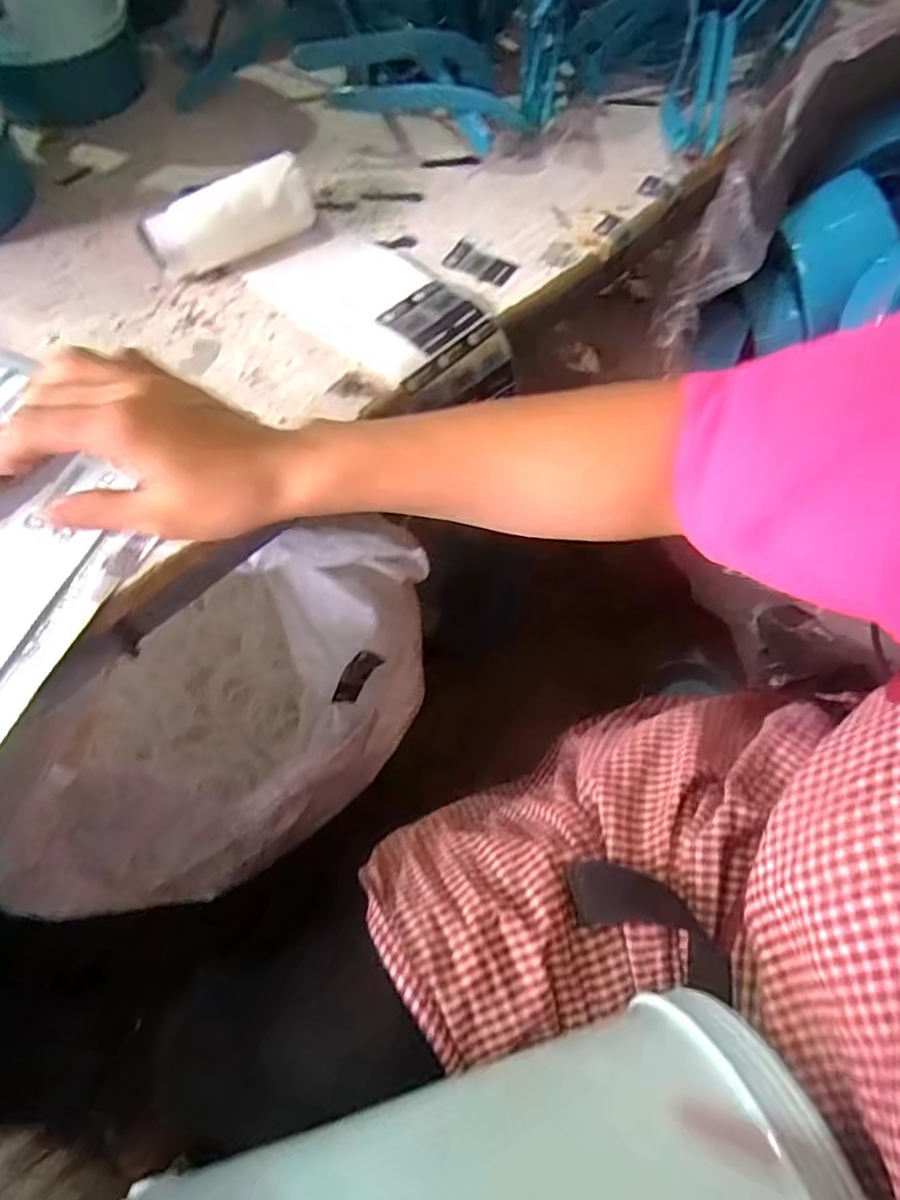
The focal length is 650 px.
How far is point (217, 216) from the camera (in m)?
0.463
